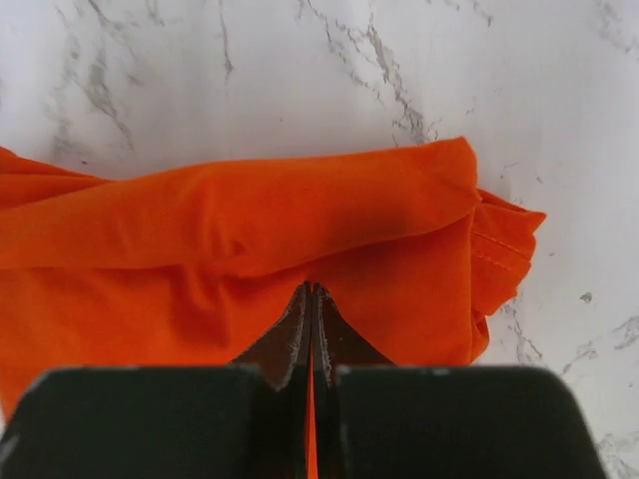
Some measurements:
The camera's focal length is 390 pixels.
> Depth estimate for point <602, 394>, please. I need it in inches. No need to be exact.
8
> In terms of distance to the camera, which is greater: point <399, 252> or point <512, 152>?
point <512, 152>
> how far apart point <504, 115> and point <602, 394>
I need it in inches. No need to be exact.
6
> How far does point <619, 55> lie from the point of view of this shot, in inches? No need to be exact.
7
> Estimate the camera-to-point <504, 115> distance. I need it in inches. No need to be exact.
7
